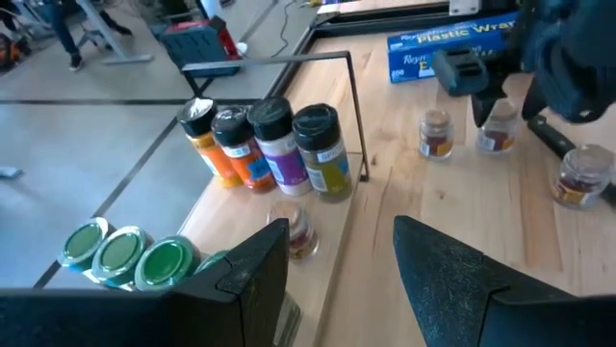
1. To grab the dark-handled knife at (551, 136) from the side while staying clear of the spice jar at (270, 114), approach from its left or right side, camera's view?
right
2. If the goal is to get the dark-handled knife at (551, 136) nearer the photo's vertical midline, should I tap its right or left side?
right
